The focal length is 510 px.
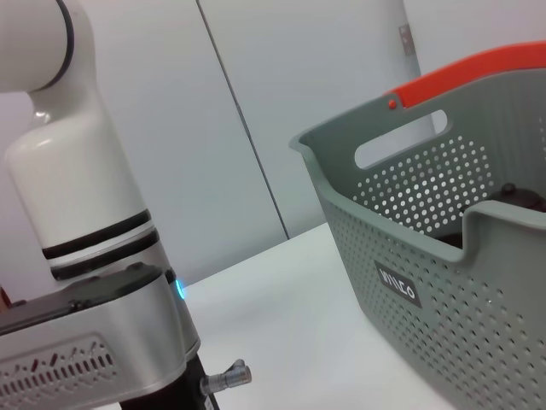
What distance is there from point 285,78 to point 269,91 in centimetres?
3.0

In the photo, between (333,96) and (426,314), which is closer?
(426,314)

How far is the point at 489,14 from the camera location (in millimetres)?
615

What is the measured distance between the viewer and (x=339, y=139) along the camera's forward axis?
509 millimetres

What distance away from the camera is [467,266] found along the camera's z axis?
0.27 meters

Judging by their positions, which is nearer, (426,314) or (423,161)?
(426,314)

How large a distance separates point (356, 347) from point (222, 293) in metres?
0.25

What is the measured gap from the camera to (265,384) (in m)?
0.48

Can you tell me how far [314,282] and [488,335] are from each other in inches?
13.54

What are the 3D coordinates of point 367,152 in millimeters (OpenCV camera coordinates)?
(140, -88, 814)

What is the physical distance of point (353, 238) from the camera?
41.9cm

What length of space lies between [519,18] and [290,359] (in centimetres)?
44.5

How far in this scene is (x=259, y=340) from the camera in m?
0.55

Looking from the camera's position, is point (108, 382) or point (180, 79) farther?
point (180, 79)

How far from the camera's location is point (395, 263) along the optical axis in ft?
1.15

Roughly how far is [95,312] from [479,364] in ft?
0.72

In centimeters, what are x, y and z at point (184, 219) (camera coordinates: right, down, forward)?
(-13.6, 1.7, 75.0)

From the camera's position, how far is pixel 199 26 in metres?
0.69

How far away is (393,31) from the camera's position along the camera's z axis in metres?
0.76

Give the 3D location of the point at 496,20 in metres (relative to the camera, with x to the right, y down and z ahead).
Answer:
(0.254, -0.219, 0.609)

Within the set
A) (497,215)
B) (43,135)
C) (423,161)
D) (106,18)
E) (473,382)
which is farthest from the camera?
(106,18)

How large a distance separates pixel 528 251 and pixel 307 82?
1.868ft

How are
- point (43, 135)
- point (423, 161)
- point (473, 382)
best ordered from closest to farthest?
point (43, 135), point (473, 382), point (423, 161)
